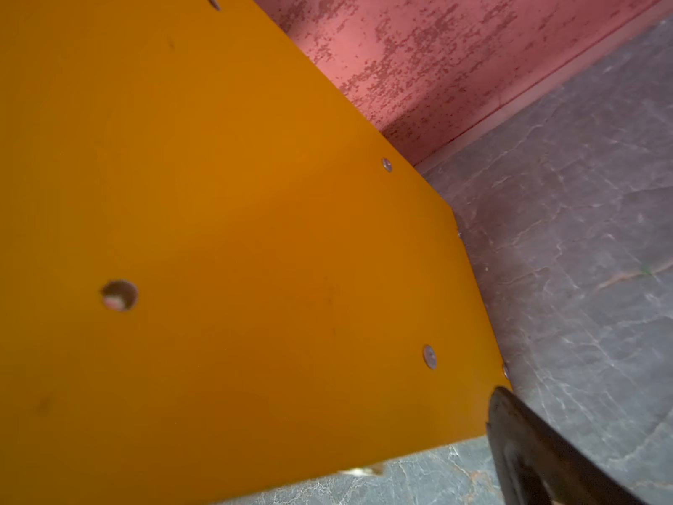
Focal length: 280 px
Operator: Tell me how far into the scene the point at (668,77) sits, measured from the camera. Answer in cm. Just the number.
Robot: 21.4
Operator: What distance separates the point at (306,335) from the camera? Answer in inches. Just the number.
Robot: 3.7
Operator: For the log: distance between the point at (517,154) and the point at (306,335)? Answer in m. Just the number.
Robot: 0.296
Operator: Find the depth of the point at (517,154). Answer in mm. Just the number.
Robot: 281
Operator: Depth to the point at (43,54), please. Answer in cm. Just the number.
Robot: 7.1
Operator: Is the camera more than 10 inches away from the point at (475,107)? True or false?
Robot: True
